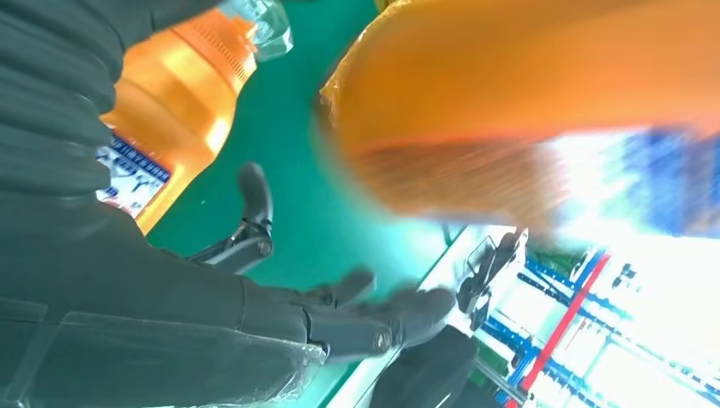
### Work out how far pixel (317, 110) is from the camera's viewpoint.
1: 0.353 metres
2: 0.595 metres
1: 0.353 metres

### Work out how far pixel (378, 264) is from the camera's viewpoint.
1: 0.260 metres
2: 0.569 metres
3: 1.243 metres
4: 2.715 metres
2: 0.569 metres

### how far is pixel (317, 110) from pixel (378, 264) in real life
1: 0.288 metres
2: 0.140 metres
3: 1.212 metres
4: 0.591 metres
1: 0.288 metres

